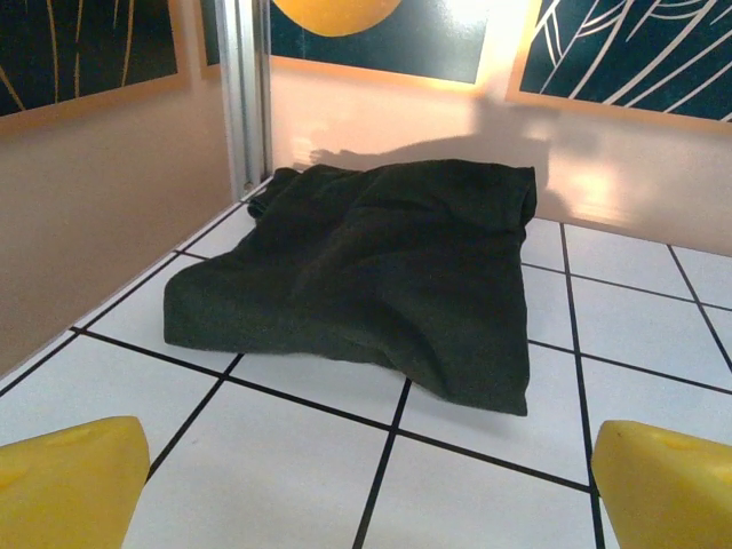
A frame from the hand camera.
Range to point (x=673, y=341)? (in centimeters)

roughly 31.3 cm

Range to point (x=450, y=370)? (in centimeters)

roughly 24.0 cm

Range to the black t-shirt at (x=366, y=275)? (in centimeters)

roughly 26.3 cm

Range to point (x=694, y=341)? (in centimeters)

roughly 31.5 cm

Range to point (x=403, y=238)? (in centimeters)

roughly 29.9 cm

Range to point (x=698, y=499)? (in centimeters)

roughly 6.6 cm

